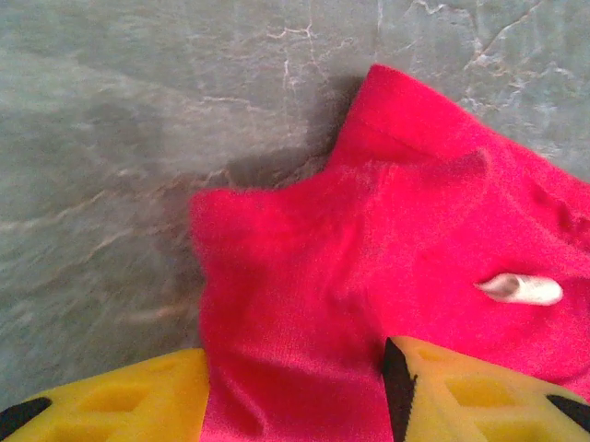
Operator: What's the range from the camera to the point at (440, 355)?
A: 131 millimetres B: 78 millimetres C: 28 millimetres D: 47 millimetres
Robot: B
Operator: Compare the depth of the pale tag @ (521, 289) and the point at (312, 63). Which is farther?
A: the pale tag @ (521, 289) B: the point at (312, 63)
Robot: A
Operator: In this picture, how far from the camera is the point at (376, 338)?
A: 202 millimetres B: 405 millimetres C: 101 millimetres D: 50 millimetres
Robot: C
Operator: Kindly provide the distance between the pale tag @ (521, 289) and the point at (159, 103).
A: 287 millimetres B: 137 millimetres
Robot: B
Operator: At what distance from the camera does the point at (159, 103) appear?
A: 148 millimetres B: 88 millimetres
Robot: B
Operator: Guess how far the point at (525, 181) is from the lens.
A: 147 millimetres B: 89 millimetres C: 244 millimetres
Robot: A
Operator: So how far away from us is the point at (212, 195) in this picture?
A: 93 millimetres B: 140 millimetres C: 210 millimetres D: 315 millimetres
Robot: A
